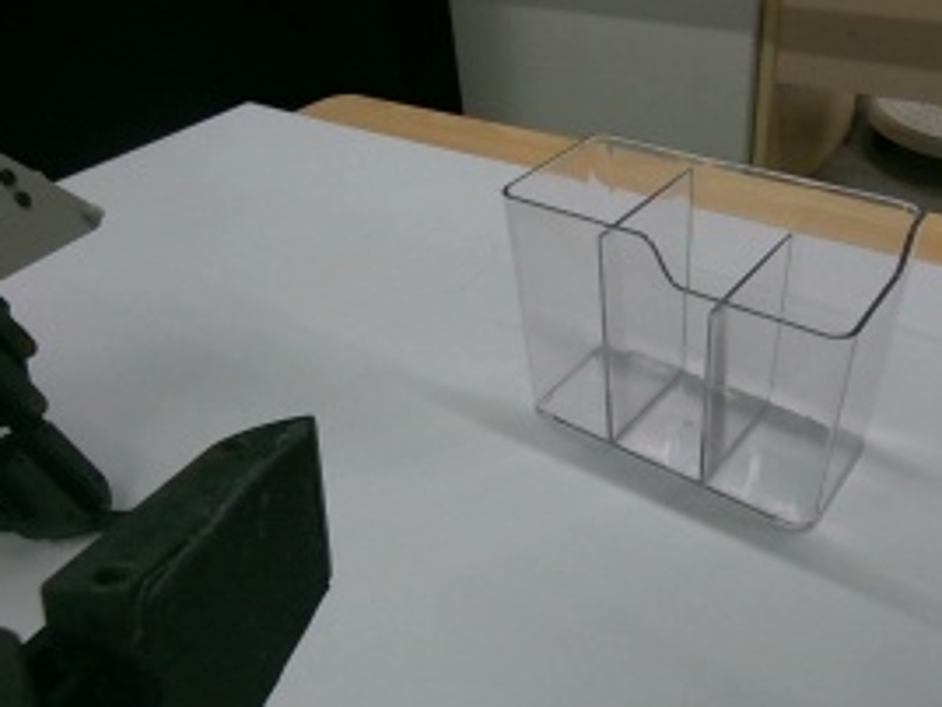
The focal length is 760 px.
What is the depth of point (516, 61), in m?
1.678
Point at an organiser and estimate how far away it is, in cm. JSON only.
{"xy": [712, 271], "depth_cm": 29.5}
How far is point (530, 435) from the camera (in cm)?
31.5
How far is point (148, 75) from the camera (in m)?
1.310
